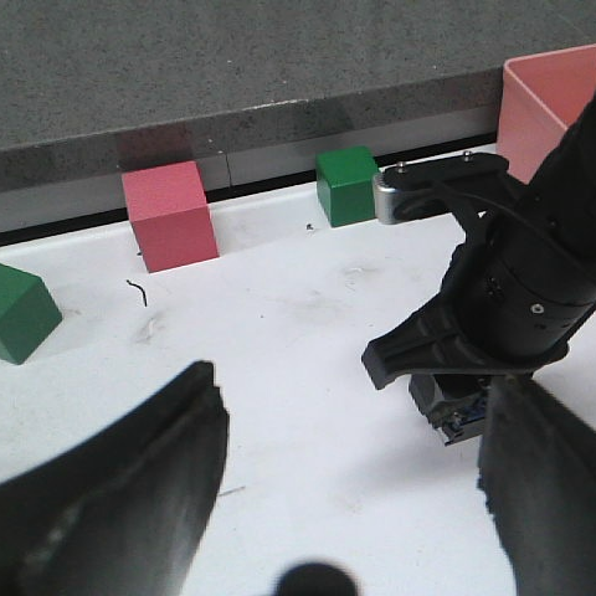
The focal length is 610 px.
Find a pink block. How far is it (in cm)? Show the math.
Position in the image: (164, 198)
Opposite edges: (158, 168), (180, 265)
Size in pixels = sqrt((180 - 158)^2 + (265 - 168)^2) = 99 px
True size ≈ 8.1 cm
Depth = focal length * true size / size in pixels = 610 * 8.1 / 99 = 49.9 cm
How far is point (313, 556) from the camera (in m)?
0.362
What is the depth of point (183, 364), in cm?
45.1
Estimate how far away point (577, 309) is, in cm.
26.8
